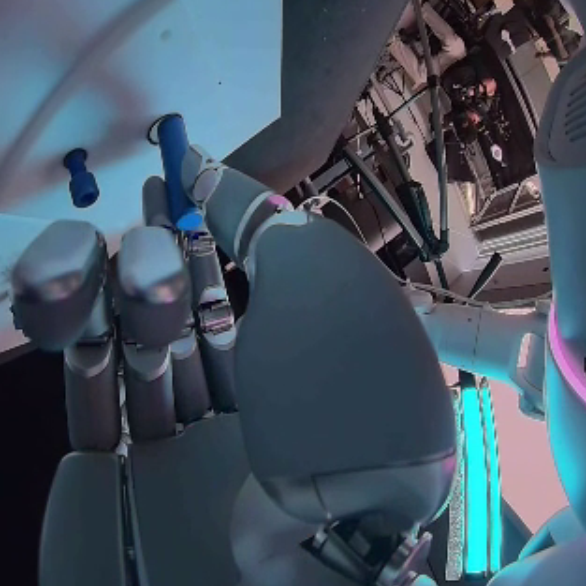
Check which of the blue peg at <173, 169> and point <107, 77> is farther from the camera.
blue peg at <173, 169>
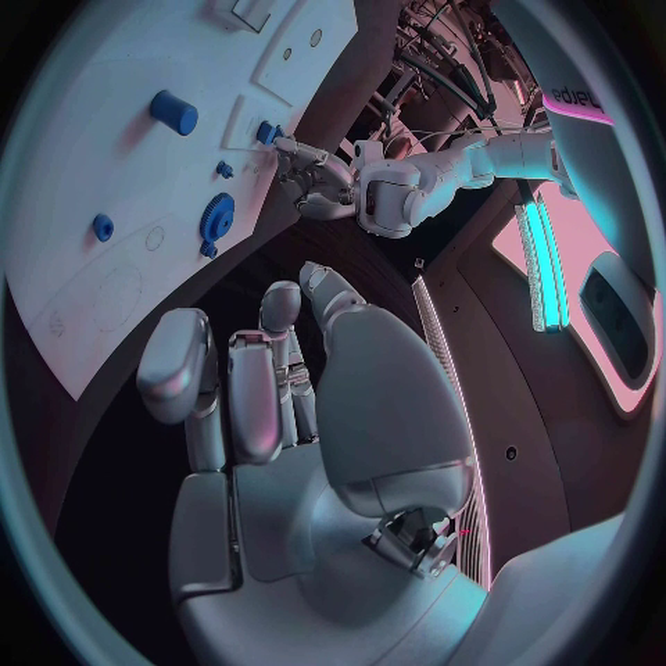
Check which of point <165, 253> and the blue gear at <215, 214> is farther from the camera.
blue gear at <215, 214>
